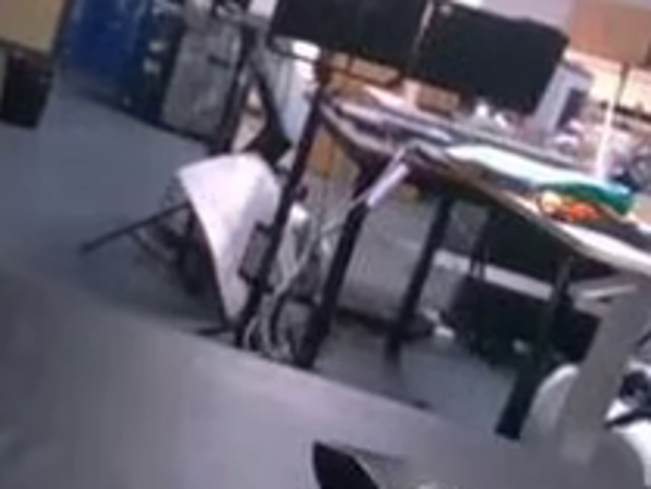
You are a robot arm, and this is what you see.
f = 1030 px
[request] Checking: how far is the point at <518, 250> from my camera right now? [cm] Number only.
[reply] 410
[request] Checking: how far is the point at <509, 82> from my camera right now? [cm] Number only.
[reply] 406
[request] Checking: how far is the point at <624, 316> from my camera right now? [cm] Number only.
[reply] 173
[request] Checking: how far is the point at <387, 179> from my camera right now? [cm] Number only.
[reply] 221
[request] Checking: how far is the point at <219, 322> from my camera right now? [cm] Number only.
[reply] 328
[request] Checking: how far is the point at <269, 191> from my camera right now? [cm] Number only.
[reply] 363
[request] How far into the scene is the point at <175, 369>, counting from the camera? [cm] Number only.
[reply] 58
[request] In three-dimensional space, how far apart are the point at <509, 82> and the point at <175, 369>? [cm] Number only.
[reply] 362
